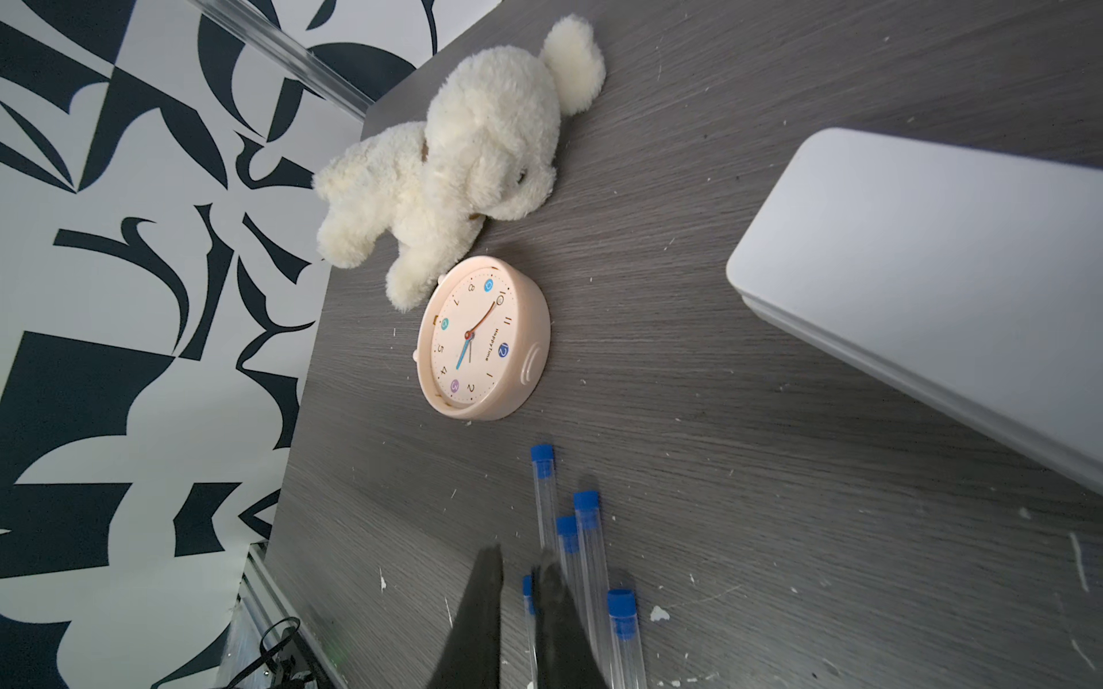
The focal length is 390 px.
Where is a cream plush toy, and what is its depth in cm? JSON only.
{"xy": [423, 180], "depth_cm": 26.8}
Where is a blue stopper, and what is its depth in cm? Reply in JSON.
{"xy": [622, 599], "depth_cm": 20.9}
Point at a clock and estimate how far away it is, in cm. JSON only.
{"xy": [484, 336], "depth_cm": 29.3}
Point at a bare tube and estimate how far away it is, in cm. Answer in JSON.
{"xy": [542, 453], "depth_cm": 26.0}
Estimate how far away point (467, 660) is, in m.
0.064
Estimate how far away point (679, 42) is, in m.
0.269
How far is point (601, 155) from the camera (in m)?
0.294
